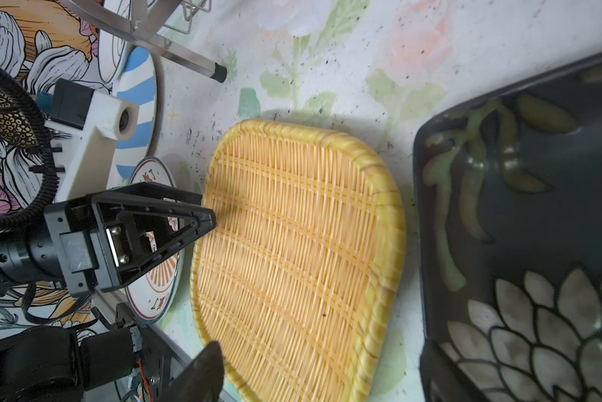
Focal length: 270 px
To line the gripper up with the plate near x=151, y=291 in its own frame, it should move 0.225 metres left and 0.175 metres down.
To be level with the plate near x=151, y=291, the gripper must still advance 0.204 metres.
